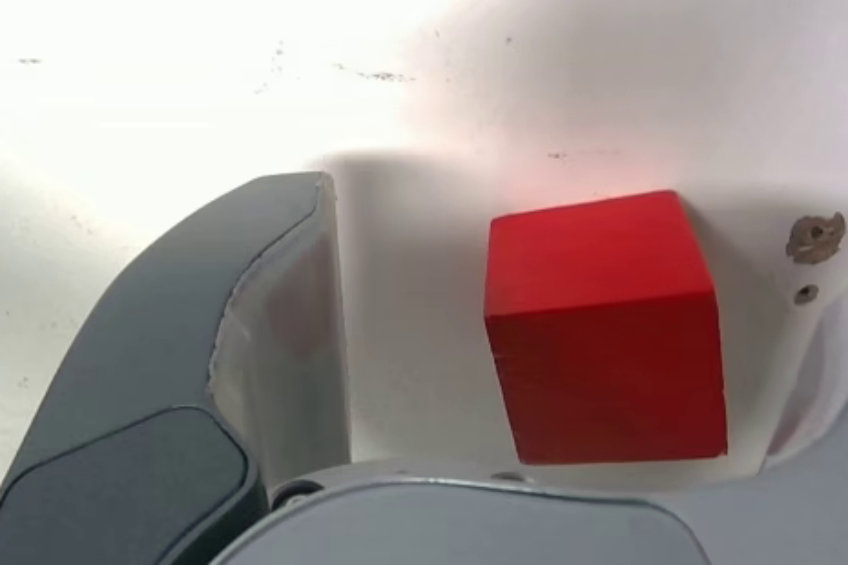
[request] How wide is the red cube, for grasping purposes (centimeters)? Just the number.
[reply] 3.9
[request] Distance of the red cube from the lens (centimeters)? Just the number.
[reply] 12.7
